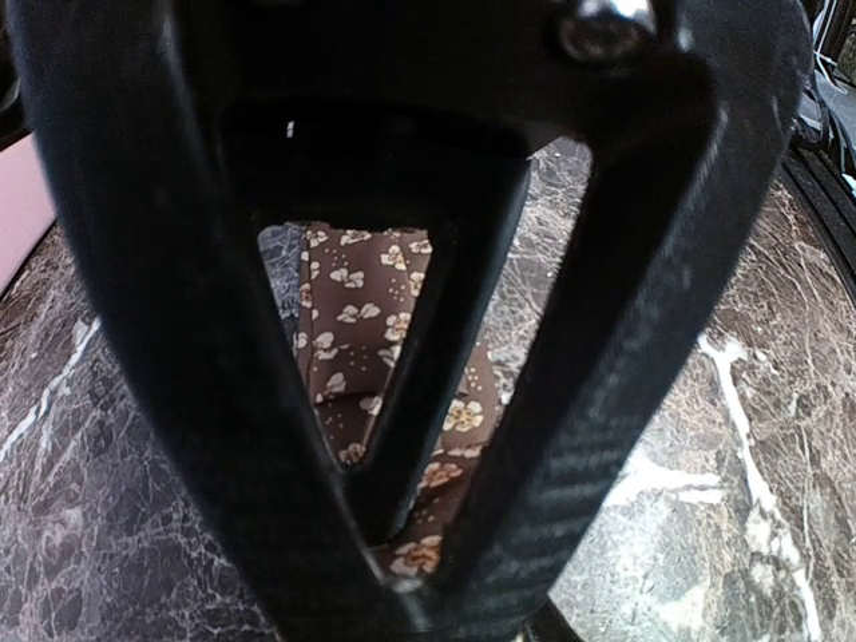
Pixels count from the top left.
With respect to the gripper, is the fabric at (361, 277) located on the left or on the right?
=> left
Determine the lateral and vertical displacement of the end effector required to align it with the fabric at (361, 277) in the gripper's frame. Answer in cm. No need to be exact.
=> 2 left and 4 up
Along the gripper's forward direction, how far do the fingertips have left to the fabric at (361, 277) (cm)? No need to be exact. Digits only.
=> 7
